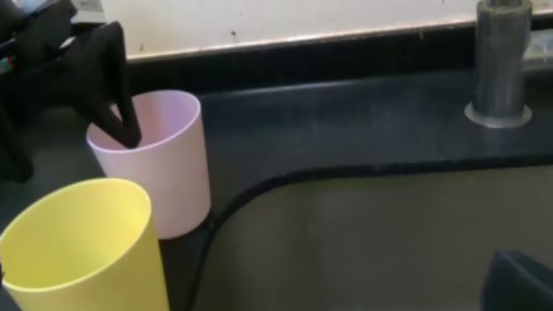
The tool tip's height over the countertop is 17.0 cm.
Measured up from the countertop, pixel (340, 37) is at 4.4 cm.
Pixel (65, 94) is 12.8 cm above the countertop.
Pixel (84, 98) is 12.2 cm above the countertop.
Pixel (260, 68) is 2.3 cm above the countertop.
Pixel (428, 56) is 1.9 cm above the countertop.
